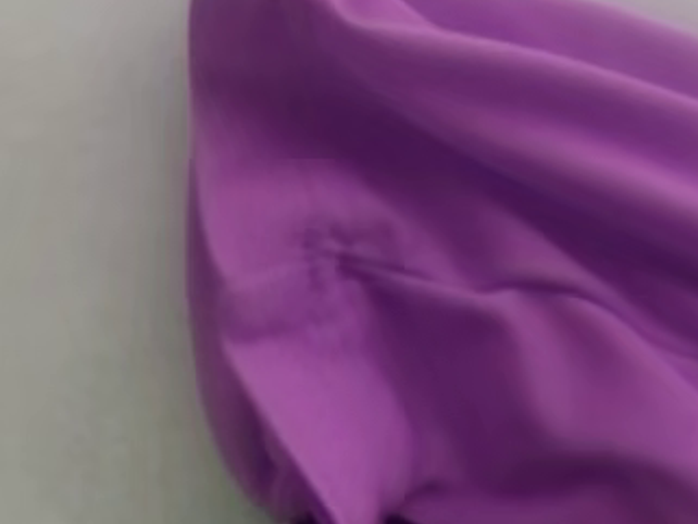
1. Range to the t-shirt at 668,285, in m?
about 0.11 m
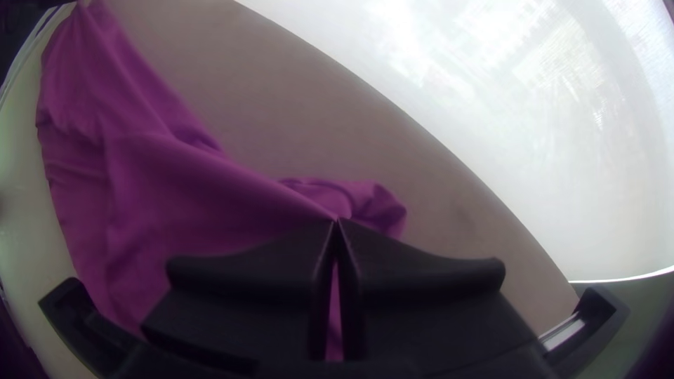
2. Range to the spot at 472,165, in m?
about 0.18 m
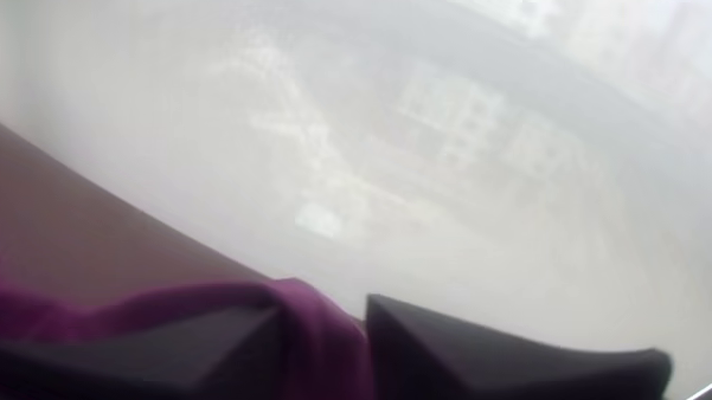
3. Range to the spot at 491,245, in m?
about 0.47 m
